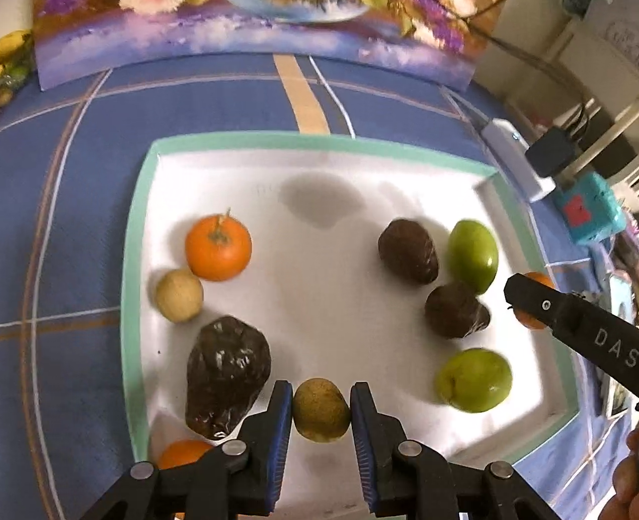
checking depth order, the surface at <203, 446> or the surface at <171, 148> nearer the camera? the surface at <203, 446>
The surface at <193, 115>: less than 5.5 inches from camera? no
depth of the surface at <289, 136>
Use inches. about 7.5 inches
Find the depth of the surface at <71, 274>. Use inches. about 5.5 inches
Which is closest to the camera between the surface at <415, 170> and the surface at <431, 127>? the surface at <415, 170>
